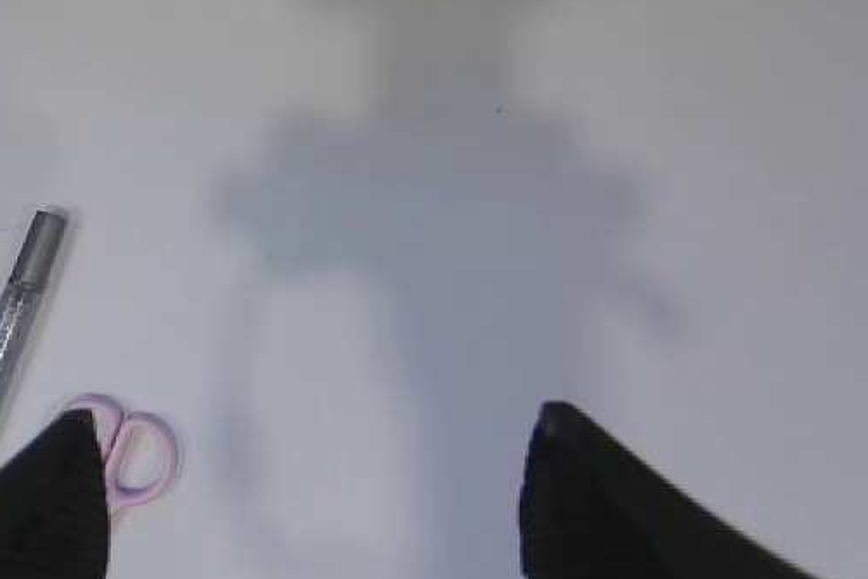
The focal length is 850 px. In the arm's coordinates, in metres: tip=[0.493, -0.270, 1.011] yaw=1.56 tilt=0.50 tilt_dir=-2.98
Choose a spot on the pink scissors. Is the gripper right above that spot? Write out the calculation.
Pink scissors: pixel (118, 427)
Going straight down, the gripper lands at: (349, 347)
Gap right in the image ≈ -0.095 m
Gap up in the image ≈ -0.031 m
Image right, in the arm's axes = (cos(yaw), sin(yaw)) = (cos(1.56), sin(1.56)) = (0.011, 1.000)
Image up, in the arm's axes = (-sin(yaw), cos(yaw)) = (-1.000, 0.011)
Move = gap right × image right + gap up × image up = -0.095 × (0.011, 1.000) + (-0.031) × (-1.000, 0.011) = (0.030, -0.095) m
Target = tip + move = (0.493, -0.270) + (0.030, -0.095) = (0.523, -0.365) m
Distance to move = √(0.030² + (-0.095)²) = 0.100 m
Lined up (within 0.02 m)? 0.100 ≥ 0.02, so no
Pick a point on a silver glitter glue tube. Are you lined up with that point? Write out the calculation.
Silver glitter glue tube: pixel (14, 314)
Going straight down, the gripper lands at: (349, 347)
Gap right in the image ≈ -0.136 m
Gap up in the image ≈ 0.015 m
Image right, in the arm's axes = (cos(yaw), sin(yaw)) = (cos(1.56), sin(1.56)) = (0.011, 1.000)
Image up, in the arm's axes = (-sin(yaw), cos(yaw)) = (-1.000, 0.011)
Move = gap right × image right + gap up × image up = -0.136 × (0.011, 1.000) + 0.015 × (-1.000, 0.011) = (-0.016, -0.136) m
Target = tip + move = (0.493, -0.270) + (-0.016, -0.136) = (0.477, -0.406) m
Distance to move = √((-0.016)² + (-0.136)²) = 0.137 m
Lined up (within 0.02 m)? 0.137 ≥ 0.02, so no
